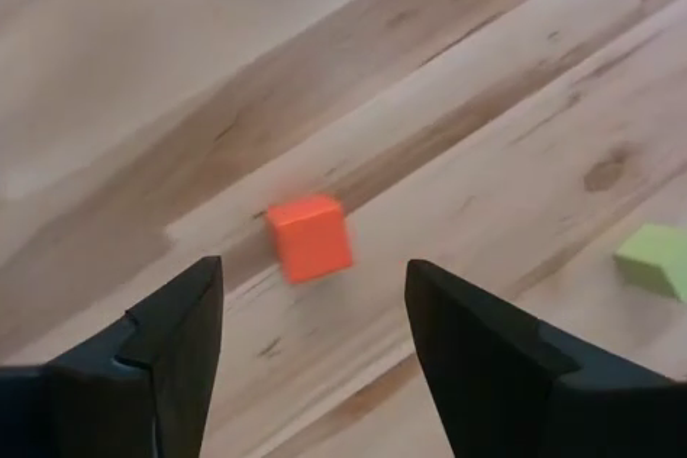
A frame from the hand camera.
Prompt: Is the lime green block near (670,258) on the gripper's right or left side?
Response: right

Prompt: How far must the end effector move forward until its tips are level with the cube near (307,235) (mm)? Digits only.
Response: 86

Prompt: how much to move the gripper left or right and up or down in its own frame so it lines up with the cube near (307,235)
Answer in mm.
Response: left 1; down 26

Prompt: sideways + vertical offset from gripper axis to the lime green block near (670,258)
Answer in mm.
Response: right 198; down 60

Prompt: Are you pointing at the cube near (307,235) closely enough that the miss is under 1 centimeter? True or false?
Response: False

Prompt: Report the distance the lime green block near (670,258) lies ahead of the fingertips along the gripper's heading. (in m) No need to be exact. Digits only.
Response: 0.13

